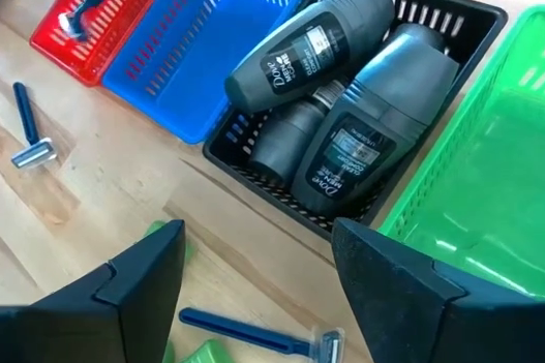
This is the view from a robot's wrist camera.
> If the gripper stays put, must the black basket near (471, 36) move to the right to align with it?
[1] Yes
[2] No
2
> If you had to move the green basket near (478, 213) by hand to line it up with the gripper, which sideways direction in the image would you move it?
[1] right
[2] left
2
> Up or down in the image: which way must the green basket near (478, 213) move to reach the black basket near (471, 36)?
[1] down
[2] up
2
